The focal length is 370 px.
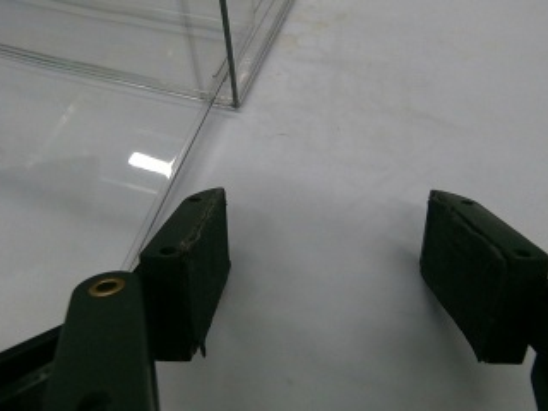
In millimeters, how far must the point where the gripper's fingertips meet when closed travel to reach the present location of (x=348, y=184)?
22

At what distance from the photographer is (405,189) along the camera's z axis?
0.125m

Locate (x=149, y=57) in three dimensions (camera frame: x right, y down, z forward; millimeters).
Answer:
(-52, -62, 159)

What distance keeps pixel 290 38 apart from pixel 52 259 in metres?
0.127

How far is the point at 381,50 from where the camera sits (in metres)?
0.161

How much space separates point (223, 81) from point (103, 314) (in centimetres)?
11.4

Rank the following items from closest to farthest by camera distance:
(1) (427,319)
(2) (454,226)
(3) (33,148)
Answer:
(2) (454,226), (1) (427,319), (3) (33,148)

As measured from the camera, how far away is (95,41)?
0.165 m

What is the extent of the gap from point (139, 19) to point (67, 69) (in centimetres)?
4.0

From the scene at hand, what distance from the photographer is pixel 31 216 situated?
122 mm

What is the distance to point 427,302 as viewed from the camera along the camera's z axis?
10.5cm

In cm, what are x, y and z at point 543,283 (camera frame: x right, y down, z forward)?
(4.8, 1.4, 6.3)

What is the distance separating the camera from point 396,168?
12.9cm

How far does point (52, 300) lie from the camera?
0.109 metres

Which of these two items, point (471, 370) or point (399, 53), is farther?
point (399, 53)

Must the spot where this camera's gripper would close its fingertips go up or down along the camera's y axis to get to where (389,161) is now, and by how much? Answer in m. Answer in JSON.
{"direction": "up", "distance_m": 0.022}

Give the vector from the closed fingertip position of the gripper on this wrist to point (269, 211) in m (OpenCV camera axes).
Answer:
(-0.017, -0.004, 0.010)

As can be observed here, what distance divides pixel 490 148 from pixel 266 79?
0.090 meters

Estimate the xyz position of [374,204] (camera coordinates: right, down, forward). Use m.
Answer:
(0.033, 0.000, 0.122)

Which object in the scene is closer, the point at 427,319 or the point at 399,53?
the point at 427,319

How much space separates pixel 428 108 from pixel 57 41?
0.522ft

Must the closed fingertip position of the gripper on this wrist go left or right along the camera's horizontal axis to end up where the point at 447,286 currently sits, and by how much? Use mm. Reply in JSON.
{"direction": "right", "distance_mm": 23}

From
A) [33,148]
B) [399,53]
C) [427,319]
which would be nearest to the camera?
[427,319]

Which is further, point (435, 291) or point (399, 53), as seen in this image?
point (399, 53)

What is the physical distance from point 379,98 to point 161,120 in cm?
8.5

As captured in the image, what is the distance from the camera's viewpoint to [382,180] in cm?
12.7

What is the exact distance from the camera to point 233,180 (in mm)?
128
